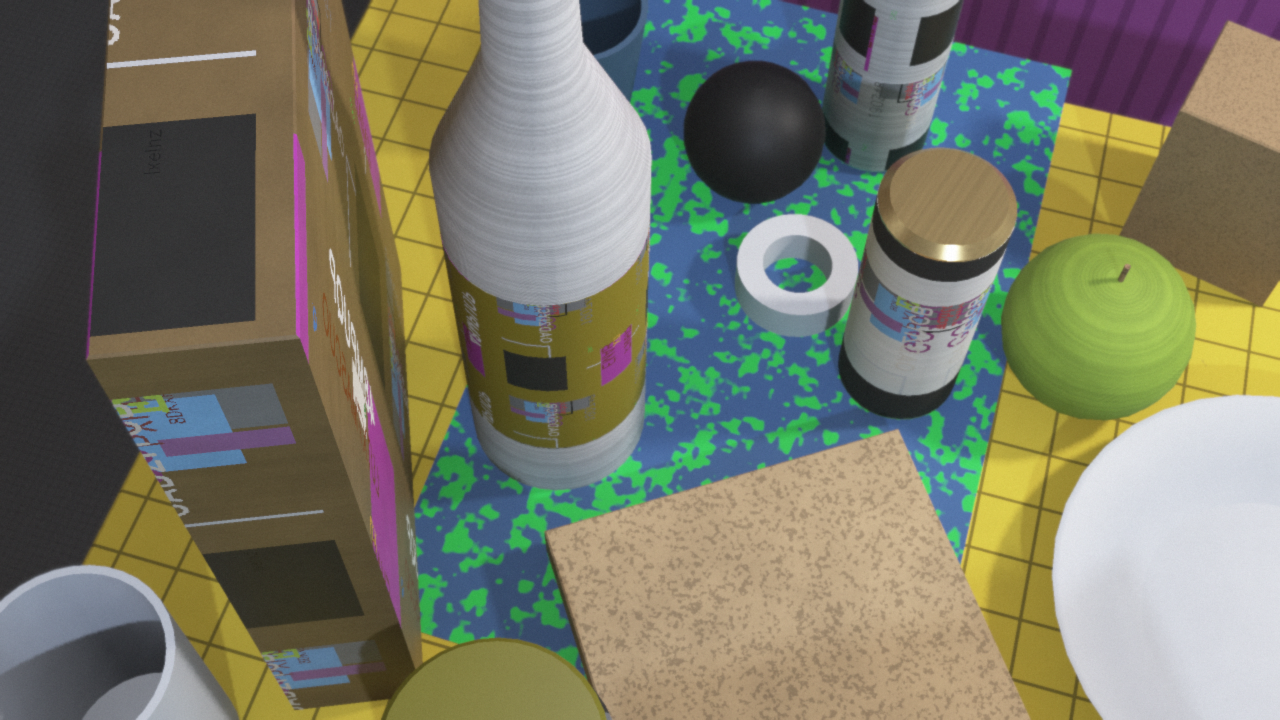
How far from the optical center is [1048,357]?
25.42 inches

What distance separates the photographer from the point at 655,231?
2.429 ft

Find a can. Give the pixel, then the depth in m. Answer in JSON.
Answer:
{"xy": [924, 280], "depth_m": 0.591}

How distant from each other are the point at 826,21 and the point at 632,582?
33.7 centimetres

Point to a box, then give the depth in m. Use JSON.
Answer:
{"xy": [262, 327], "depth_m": 0.384}

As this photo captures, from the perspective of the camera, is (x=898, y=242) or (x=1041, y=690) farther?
(x=1041, y=690)

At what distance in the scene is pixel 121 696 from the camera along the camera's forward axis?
0.620m

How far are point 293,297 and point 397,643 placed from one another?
8.61 inches

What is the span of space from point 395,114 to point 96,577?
316mm

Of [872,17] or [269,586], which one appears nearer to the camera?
[269,586]

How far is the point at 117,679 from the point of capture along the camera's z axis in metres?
0.618

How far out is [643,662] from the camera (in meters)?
0.611

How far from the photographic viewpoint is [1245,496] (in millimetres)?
668

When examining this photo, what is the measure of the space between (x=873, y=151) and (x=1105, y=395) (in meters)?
0.170

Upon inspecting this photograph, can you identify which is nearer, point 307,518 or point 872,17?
point 307,518

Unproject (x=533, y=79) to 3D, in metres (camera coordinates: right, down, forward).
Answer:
(-0.032, -0.085, 0.472)

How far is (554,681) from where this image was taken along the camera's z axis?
0.517 m

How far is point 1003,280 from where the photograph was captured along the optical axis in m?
0.728

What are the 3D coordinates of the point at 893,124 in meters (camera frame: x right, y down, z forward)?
(0.118, -0.110, 0.723)
